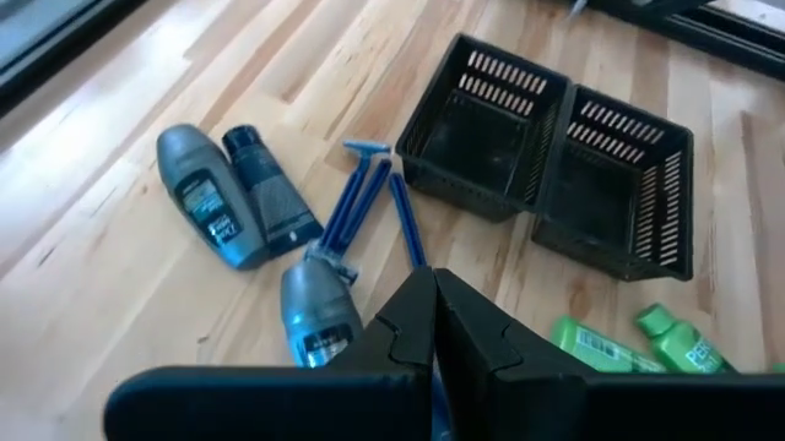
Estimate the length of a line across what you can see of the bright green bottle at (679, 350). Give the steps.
Actual size ≈ 3.6 cm
Opposite edges: (665, 365), (698, 331)
Size in the image = √((698 - 665)² + (365 - 331)²) = 47 px
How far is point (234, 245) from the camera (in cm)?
26.4
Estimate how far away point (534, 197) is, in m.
0.291
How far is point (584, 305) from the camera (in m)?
0.308
